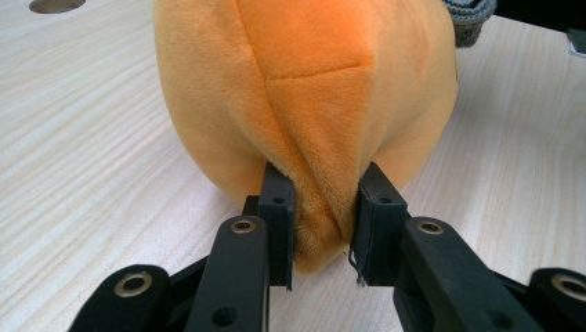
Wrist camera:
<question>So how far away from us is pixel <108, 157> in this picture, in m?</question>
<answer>0.176 m</answer>
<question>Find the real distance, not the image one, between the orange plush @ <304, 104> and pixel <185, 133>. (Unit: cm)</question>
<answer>4.4 cm</answer>
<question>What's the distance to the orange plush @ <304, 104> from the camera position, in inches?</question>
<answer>2.8 in</answer>
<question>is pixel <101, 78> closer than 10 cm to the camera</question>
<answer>nope</answer>
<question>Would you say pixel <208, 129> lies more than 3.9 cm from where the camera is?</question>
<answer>yep</answer>
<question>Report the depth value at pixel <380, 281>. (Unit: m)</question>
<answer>0.080 m</answer>
